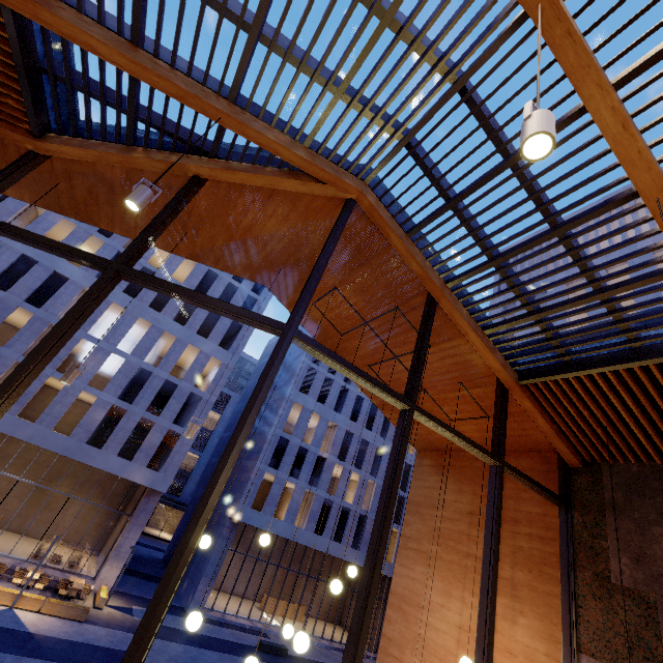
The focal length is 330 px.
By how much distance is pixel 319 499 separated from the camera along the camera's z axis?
93.2ft

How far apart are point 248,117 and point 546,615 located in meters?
8.67

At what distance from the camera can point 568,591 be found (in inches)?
208

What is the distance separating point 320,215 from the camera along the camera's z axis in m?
5.93

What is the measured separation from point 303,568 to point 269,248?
37.1 m

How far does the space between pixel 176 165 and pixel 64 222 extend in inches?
1075

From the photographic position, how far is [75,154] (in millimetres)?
4742

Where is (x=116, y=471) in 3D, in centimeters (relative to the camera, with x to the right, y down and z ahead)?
(-1402, 916, 2162)

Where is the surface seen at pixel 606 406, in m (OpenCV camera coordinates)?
(4.26, 1.16, 5.13)

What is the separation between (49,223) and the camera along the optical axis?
77.4 ft

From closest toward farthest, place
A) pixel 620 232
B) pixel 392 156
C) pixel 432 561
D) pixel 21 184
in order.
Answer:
1. pixel 620 232
2. pixel 392 156
3. pixel 21 184
4. pixel 432 561

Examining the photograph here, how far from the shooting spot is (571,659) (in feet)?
15.9

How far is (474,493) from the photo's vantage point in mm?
7453

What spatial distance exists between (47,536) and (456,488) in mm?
31516

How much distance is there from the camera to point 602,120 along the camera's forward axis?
3.12m

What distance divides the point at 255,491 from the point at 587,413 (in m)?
25.3

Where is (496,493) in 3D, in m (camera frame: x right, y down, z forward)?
(2.47, 2.43, 4.96)

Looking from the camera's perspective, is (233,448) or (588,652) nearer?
(233,448)

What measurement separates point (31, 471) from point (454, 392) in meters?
32.5

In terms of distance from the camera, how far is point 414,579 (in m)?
7.52

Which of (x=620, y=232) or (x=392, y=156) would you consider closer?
(x=620, y=232)

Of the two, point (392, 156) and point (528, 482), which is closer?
point (392, 156)

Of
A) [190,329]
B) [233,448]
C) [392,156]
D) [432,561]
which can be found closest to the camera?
[233,448]
